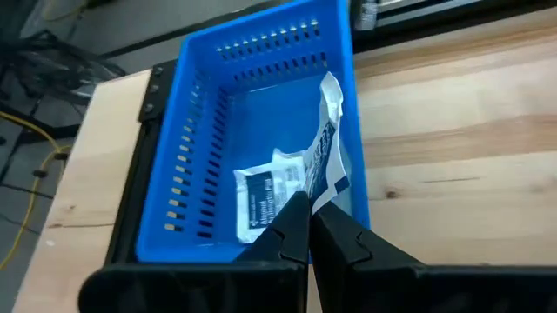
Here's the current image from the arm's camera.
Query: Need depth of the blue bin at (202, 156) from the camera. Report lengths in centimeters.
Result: around 18.8 cm
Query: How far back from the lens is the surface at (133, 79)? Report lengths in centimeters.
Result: around 29.3 cm
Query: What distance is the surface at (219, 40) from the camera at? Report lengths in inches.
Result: around 7.5 in
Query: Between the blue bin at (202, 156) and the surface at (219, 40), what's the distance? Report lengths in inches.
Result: around 3.1 in
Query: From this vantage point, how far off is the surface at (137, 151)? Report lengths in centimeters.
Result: around 22.9 cm
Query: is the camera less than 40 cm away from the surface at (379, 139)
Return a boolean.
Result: true
